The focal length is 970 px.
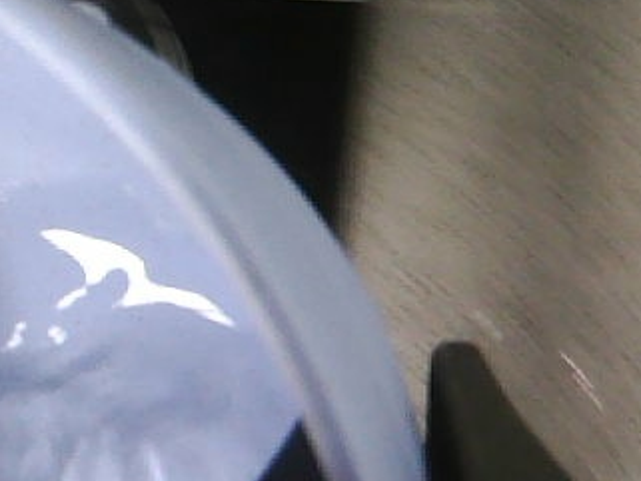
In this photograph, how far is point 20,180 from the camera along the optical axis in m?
0.16

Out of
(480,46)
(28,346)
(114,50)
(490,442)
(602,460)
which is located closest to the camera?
(490,442)

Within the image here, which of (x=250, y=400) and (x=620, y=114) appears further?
(x=620, y=114)

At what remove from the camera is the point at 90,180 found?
157 millimetres

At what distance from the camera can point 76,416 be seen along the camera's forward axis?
17.1 centimetres

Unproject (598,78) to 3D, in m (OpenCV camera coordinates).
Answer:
(0.092, -0.053, 0.314)

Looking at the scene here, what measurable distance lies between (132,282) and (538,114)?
0.19 metres

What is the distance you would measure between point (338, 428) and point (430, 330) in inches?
9.26

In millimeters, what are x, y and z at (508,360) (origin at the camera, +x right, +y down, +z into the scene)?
(61, 39, 316)

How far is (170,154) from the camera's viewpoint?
119 mm

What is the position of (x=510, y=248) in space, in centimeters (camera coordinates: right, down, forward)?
(6.3, 0.3, 31.9)

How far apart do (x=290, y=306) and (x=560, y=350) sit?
21.8cm

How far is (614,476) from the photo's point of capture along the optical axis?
0.984 feet

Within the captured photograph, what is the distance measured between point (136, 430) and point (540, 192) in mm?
187

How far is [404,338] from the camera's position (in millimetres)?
331

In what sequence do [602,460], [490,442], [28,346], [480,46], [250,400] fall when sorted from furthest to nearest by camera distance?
[480,46] → [602,460] → [28,346] → [250,400] → [490,442]

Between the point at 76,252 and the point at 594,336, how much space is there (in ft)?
0.62

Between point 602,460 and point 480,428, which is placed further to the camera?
point 602,460

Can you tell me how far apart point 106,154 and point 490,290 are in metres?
0.19

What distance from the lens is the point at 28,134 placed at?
6.16 inches

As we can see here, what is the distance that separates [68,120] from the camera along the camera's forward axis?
15.1cm

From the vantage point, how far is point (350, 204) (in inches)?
13.50

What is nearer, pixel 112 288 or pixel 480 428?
pixel 480 428
